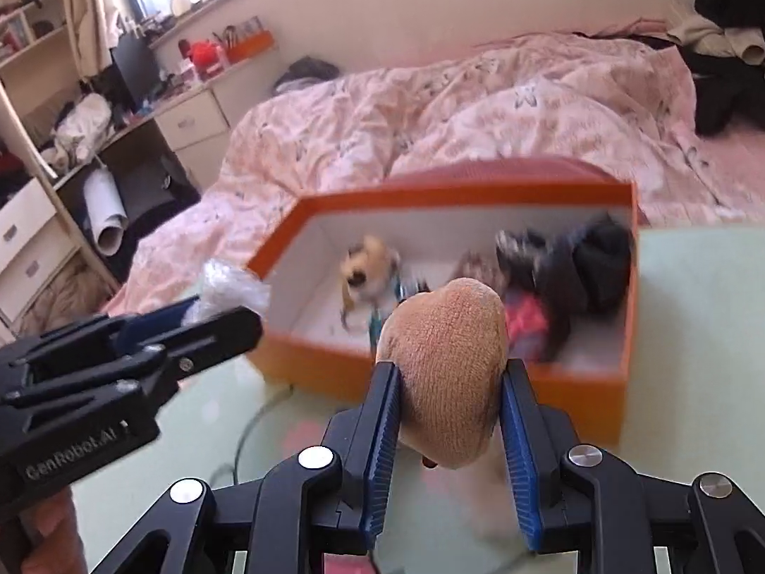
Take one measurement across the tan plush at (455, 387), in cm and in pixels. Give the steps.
Actual span ≈ 4.8 cm
Edges: (429, 293), (476, 459)
Span in pixels = sqrt((476 - 429)^2 + (459 - 293)^2) = 173 px
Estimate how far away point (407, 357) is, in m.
0.111
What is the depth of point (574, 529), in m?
0.061
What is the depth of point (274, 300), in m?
0.334
